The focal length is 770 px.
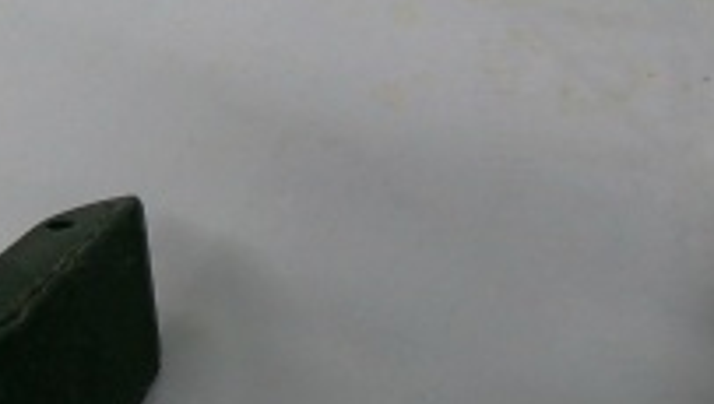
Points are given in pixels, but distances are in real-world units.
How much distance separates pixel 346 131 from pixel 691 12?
2.46 inches

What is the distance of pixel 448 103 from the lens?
0.120m

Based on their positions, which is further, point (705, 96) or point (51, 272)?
point (705, 96)

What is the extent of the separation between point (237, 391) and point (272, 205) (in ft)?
0.090

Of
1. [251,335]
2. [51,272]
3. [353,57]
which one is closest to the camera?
[51,272]

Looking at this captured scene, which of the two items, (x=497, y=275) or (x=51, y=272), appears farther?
(x=497, y=275)

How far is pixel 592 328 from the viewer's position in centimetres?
10.2

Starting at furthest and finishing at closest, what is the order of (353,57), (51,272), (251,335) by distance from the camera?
1. (353,57)
2. (251,335)
3. (51,272)

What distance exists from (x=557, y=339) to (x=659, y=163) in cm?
3.3

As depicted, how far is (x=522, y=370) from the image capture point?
10.1 cm

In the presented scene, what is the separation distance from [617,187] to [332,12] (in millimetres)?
55

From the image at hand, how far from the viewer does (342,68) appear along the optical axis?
124 millimetres

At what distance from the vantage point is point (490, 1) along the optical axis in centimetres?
12.9

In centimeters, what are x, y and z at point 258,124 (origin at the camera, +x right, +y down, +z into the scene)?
(-1.5, -1.2, 12.0)

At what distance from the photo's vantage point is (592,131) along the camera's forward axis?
11.7 cm

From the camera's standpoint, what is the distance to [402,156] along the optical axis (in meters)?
0.116

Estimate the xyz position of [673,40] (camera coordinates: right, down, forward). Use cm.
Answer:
(5.2, -2.7, 12.4)

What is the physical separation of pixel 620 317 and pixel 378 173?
4.1 cm

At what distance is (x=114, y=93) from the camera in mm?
124

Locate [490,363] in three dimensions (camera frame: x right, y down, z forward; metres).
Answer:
(0.018, 0.022, 0.101)

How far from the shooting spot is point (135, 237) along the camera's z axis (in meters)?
0.085

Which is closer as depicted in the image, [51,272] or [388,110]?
[51,272]

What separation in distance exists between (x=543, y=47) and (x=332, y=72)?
0.035m
